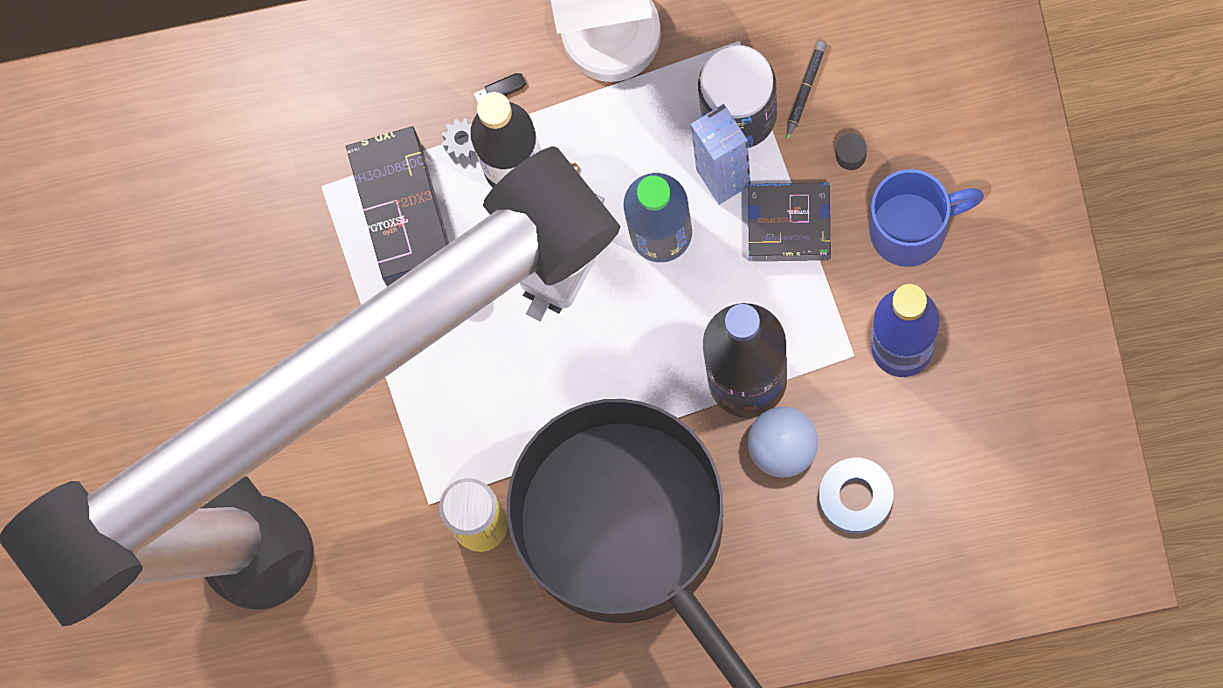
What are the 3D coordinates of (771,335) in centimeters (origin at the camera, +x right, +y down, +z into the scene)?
(14.4, -0.7, 317.5)

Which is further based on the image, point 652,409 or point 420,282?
point 652,409

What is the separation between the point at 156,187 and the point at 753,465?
64.4 cm

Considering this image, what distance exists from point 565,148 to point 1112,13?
102.6 centimetres

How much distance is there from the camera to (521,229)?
297.4cm

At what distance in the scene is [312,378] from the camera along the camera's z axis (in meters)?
2.916

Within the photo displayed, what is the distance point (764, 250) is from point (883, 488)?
0.834 ft

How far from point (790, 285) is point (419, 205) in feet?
1.193

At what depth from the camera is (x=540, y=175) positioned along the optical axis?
9.777 ft

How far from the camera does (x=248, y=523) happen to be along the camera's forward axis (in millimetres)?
3217

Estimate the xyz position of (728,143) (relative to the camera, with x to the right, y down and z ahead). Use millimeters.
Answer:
(107, -183, 3237)

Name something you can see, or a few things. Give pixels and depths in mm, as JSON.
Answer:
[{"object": "mug", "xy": [914, 216], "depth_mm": 3406}, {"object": "box", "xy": [721, 154], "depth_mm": 3235}]

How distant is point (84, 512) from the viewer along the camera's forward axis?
112.66 inches

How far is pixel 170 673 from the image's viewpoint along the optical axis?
336.9 cm

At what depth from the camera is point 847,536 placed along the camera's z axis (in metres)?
3.358

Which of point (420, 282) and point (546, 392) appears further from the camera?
point (546, 392)

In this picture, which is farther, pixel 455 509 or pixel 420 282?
pixel 455 509

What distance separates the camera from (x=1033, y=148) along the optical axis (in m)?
3.416
